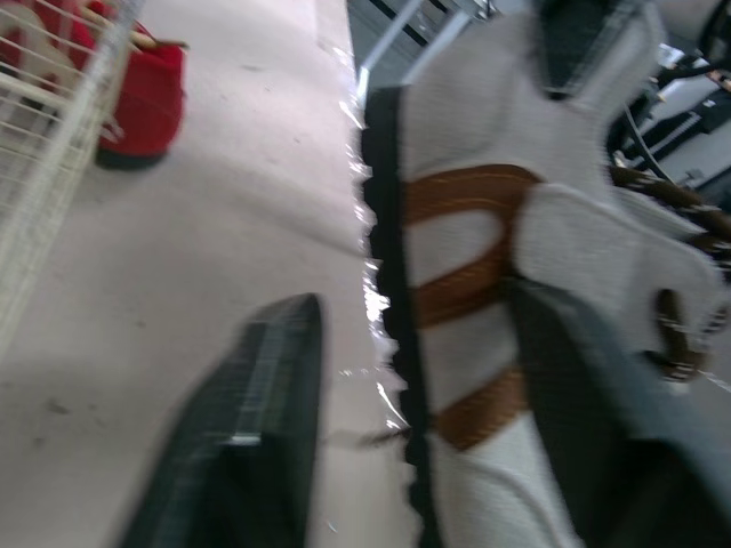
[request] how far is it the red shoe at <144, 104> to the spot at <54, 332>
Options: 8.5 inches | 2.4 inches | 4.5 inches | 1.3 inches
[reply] 4.5 inches
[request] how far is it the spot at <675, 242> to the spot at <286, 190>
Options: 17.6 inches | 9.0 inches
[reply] 9.0 inches
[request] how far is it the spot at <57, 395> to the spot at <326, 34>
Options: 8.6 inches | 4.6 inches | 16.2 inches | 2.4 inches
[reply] 16.2 inches
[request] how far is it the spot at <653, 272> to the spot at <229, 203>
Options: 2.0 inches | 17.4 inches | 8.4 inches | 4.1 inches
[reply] 8.4 inches
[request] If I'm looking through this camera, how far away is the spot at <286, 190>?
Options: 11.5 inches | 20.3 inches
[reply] 11.5 inches
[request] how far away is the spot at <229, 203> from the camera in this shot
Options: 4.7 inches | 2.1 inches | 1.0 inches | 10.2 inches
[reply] 10.2 inches
